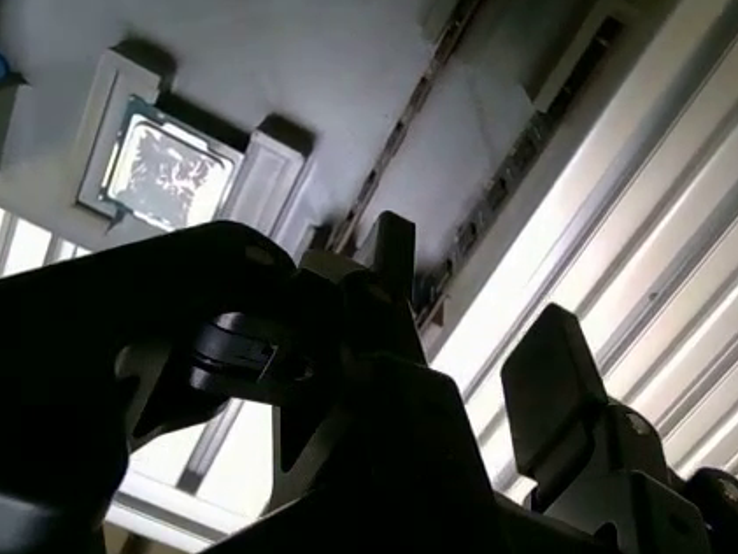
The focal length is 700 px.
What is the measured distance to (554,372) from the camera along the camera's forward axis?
132 millimetres

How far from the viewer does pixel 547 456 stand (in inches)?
4.81

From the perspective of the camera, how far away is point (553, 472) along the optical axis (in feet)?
0.389

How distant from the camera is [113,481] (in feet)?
0.228

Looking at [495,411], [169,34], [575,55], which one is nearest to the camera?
[575,55]

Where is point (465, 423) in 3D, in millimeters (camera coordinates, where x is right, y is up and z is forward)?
(13, -19, 90)

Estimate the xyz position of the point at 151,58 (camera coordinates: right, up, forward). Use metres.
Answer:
(-0.065, 0.066, 0.220)

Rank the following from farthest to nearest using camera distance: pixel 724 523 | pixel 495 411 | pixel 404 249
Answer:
pixel 495 411
pixel 404 249
pixel 724 523

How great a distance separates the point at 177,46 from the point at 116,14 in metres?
0.019

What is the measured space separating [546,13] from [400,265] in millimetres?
112

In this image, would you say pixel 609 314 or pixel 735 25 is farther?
pixel 609 314

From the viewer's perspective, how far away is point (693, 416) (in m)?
0.264

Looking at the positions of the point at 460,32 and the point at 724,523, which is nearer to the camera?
the point at 724,523

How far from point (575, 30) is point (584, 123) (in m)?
0.030

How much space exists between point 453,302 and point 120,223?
11.7 cm

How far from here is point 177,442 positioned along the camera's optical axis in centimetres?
29.9

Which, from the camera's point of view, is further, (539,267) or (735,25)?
(539,267)

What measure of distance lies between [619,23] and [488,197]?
0.219 feet

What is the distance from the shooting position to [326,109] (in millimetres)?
221

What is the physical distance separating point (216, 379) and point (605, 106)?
0.539ft

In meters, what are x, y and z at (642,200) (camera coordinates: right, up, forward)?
(0.093, 0.026, 0.228)

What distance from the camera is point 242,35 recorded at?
21.5 centimetres

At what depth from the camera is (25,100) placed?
0.759 ft
